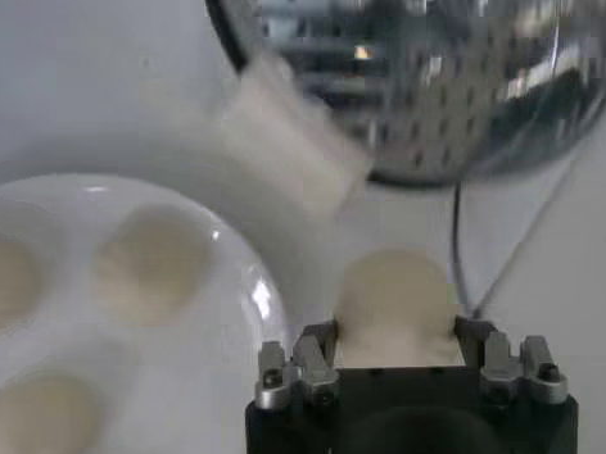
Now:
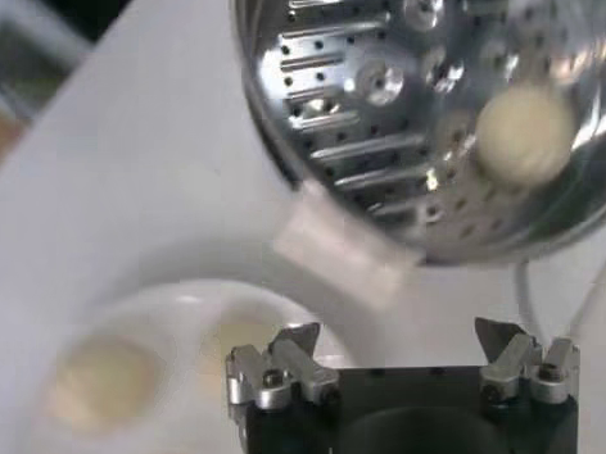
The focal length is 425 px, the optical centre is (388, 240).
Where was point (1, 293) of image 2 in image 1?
out of view
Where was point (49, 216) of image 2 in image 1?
out of view
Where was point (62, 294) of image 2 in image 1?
out of view
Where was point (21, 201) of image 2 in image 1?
out of view
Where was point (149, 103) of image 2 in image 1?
out of view
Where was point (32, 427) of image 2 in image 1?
out of view
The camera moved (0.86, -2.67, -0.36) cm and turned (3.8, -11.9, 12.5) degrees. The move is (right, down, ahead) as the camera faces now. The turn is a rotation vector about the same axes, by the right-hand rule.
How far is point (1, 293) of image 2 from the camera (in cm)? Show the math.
Match in image 1: out of view, so can't triangulate
Depth by eye ≈ 38.1 cm
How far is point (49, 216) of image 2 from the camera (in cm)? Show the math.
Match in image 1: out of view, so can't triangulate
Depth by eye ≈ 39.3 cm
